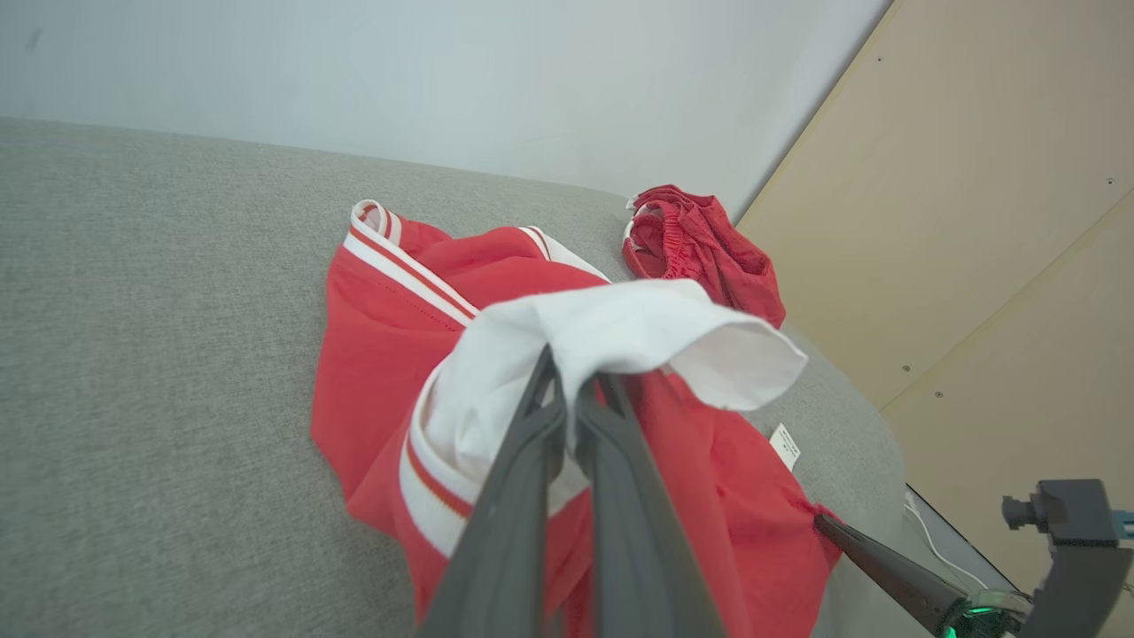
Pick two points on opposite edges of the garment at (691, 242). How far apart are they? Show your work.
True span ≈ 13.4 cm
Edge pixels: (631, 220), (775, 273)
Span in the image = √((775 - 631)² + (273 - 220)²) = 153 px
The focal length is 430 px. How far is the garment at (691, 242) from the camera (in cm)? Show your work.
Depth = focal length · true span / span in the image = 430 · 13.4 / 153 = 37.7 cm
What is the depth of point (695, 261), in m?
0.360
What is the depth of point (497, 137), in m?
0.563
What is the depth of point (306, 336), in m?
0.183
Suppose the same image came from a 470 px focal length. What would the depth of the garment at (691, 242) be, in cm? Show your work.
Depth = focal length · true span / span in the image = 470 · 13.4 / 153 = 41.2 cm
